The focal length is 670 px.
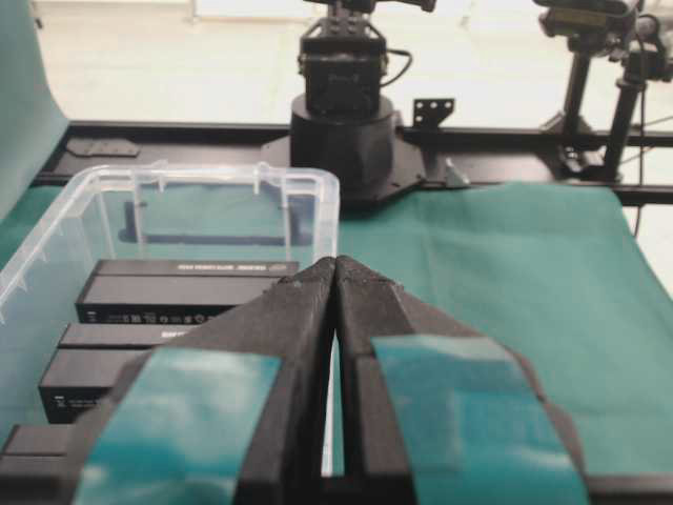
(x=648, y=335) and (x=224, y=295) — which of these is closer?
(x=224, y=295)

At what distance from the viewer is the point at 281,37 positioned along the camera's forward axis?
3.836 metres

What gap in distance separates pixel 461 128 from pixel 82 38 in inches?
133.26

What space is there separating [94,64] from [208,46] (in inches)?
24.76

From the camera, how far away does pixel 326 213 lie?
46.3cm

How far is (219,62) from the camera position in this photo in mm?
3392

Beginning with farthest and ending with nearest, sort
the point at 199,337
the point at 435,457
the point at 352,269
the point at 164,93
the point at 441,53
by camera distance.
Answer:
the point at 441,53
the point at 164,93
the point at 352,269
the point at 199,337
the point at 435,457

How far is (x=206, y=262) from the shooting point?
48.1 centimetres

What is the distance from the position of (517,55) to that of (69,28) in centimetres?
257.3

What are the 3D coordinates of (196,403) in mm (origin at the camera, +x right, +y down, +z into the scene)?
(-19, 22, 91)

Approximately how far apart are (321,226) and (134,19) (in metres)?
4.144

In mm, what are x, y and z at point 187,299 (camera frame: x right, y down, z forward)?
(-98, 39, 444)

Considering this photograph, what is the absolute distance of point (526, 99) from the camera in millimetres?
2820

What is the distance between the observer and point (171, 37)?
3.798 metres

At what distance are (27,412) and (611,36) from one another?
0.545 metres

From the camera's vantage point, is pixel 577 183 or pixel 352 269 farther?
pixel 577 183

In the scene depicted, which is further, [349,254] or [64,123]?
[64,123]

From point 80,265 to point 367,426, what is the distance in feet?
1.417

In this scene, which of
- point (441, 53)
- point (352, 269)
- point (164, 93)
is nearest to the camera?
point (352, 269)

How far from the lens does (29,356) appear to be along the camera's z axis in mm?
405

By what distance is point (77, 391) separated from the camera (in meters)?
0.386

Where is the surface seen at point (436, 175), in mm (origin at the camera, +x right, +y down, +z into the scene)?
(128, -82, 853)

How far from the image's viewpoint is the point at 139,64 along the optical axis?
3.349 m
